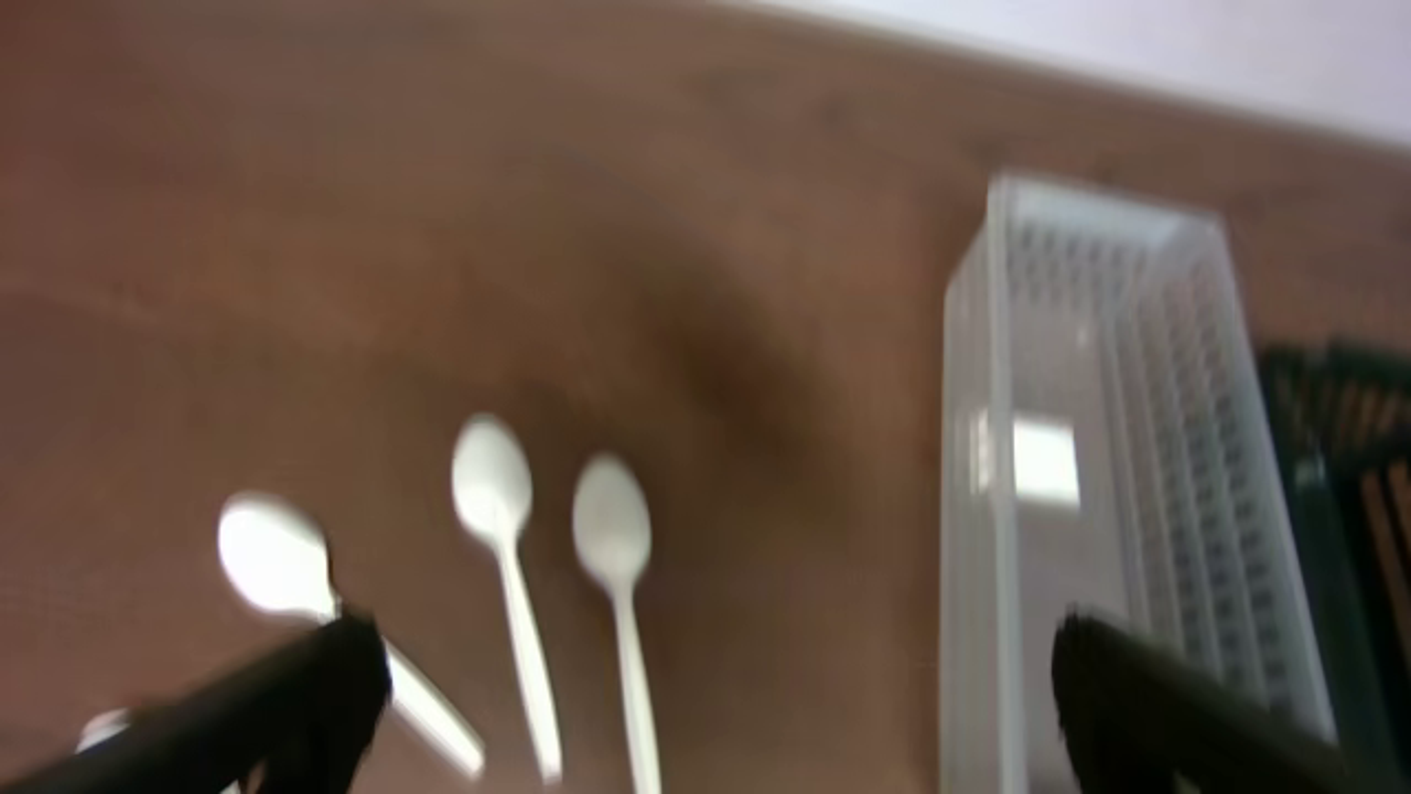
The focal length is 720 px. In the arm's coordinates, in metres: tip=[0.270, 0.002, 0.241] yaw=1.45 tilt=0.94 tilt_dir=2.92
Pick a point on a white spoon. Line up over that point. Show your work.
White spoon: pixel (492, 488)
Going straight down, the gripper lands at: (623, 733)
Gap right in the picture ≈ -0.073 m
Gap up in the picture ≈ 0.110 m
Picture right, in the arm's axes = (cos(yaw), sin(yaw)) = (cos(1.45), sin(1.45)) = (0.121, 0.993)
Picture up, in the arm's axes = (-sin(yaw), cos(yaw)) = (-0.993, 0.121)
Move = gap right · picture right + gap up · picture up = -0.073 · (0.121, 0.993) + 0.110 · (-0.993, 0.121) = (-0.118, -0.059) m
New position = tip + move = (0.270, 0.002) + (-0.118, -0.059) = (0.152, -0.057) m
Distance to move = √((-0.118)² + (-0.059)²) = 0.132 m
Lined up already (within 0.02 m)? 0.132 ≥ 0.02, so no
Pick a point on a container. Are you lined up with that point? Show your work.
Container: pixel (1114, 514)
Going straight down, the gripper lands at: (623, 733)
Gap right in the picture ≈ 0.266 m
Gap up in the picture ≈ 0.116 m
Picture right, in the arm's axes = (cos(yaw), sin(yaw)) = (cos(1.45), sin(1.45)) = (0.121, 0.993)
Picture up, in the arm's axes = (-sin(yaw), cos(yaw)) = (-0.993, 0.121)
Move = gap right · picture right + gap up · picture up = 0.266 · (0.121, 0.993) + 0.116 · (-0.993, 0.121) = (-0.083, 0.278) m
New position = tip + move = (0.270, 0.002) + (-0.083, 0.278) = (0.187, 0.280) m
Distance to move = √((-0.083)² + 0.278²) = 0.290 m
Lined up (within 0.02 m)? 0.290 ≥ 0.02, so no
